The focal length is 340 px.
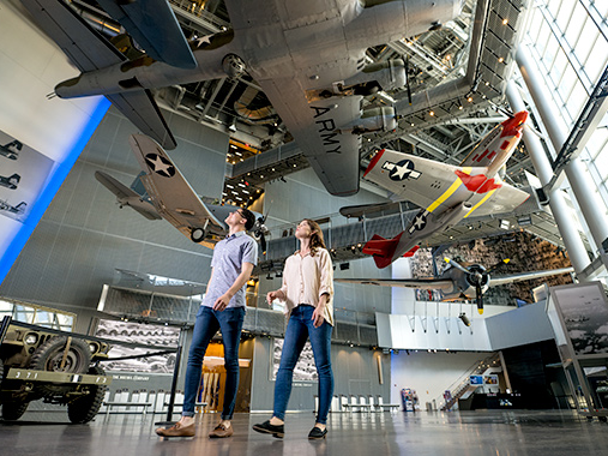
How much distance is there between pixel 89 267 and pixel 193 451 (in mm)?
12947

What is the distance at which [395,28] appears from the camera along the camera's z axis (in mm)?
5468

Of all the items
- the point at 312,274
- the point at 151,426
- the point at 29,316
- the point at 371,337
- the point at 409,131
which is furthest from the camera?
the point at 371,337

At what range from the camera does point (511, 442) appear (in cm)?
198

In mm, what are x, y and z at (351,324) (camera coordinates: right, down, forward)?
(2417, 5065, 18320)

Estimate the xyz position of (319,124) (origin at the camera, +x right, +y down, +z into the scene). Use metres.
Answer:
(0.30, -2.25, 7.48)

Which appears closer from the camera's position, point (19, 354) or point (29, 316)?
point (19, 354)

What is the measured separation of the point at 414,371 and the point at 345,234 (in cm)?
1134

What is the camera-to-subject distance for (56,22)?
6094mm

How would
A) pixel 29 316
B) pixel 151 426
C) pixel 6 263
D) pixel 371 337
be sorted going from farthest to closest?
pixel 371 337 > pixel 6 263 > pixel 29 316 > pixel 151 426

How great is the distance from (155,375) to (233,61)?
11.2m

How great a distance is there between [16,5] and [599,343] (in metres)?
11.0

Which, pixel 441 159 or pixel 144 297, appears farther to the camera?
pixel 441 159

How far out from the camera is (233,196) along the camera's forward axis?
20974mm

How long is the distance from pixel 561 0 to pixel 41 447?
613 inches

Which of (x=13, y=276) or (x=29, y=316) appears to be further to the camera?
(x=13, y=276)

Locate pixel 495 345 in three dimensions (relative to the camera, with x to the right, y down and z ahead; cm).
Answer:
(1079, 667, 2083)

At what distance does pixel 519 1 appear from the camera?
27.8 ft

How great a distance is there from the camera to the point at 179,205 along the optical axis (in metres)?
9.15

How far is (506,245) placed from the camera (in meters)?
27.4

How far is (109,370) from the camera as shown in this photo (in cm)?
1135

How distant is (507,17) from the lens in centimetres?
878

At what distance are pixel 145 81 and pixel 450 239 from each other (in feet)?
40.3
